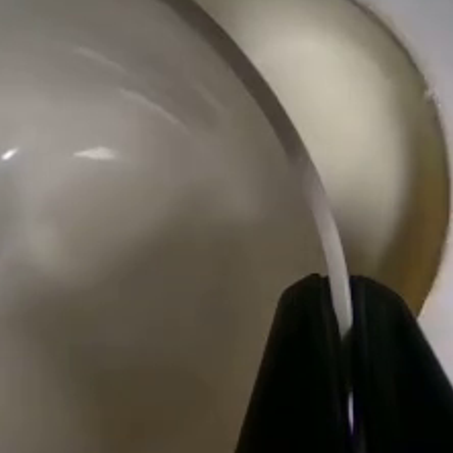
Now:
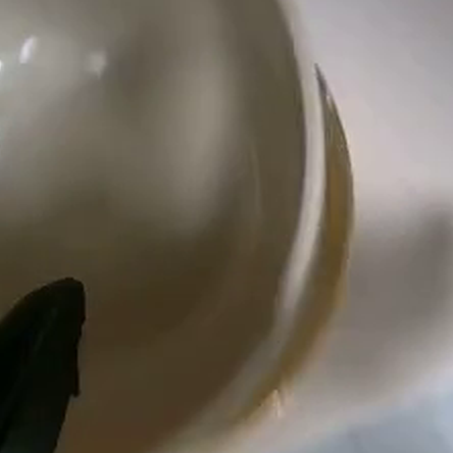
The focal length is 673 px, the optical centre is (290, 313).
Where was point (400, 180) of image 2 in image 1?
out of view
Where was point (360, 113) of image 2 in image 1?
out of view
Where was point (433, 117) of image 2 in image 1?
out of view
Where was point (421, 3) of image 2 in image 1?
out of view
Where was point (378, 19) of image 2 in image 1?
out of view
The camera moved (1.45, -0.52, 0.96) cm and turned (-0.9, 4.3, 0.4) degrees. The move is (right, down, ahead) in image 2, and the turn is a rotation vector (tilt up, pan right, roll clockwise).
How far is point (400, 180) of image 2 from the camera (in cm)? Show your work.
Same point in image 1: out of view, so can't triangulate
Estimated depth ≈ 19.0 cm
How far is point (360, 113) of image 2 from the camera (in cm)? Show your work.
Same point in image 1: out of view, so can't triangulate
Estimated depth ≈ 19.3 cm
